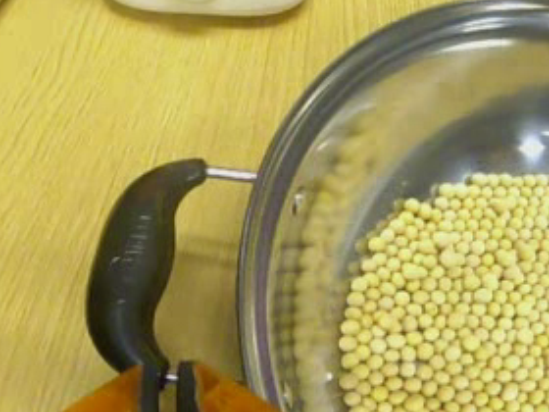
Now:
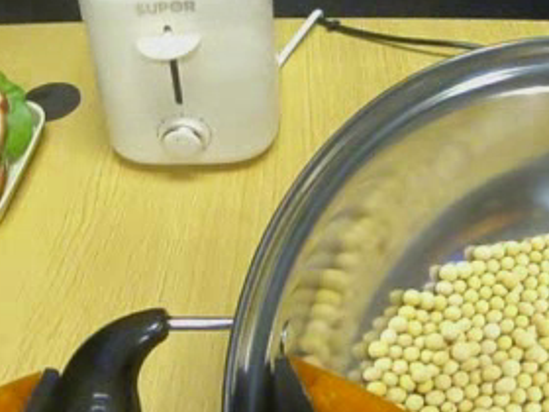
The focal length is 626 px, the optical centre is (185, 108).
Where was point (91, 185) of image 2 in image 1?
[71, 36]
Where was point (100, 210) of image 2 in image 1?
[80, 67]
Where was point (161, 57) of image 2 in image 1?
out of view
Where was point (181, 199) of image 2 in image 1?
[185, 58]
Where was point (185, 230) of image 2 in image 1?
[187, 98]
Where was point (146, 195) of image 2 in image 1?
[140, 50]
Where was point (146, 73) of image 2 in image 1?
out of view
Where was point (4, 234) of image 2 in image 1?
out of view
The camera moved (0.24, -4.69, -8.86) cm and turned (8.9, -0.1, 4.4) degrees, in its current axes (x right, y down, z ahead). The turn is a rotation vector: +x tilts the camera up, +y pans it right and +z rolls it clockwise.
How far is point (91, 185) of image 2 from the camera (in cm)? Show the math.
In image 1: (71, 36)
Lens distortion: too large to triangulate
Estimated depth ≈ 42.1 cm
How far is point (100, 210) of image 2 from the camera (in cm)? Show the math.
In image 1: (80, 67)
Lens distortion: too large to triangulate
Estimated depth ≈ 40.1 cm
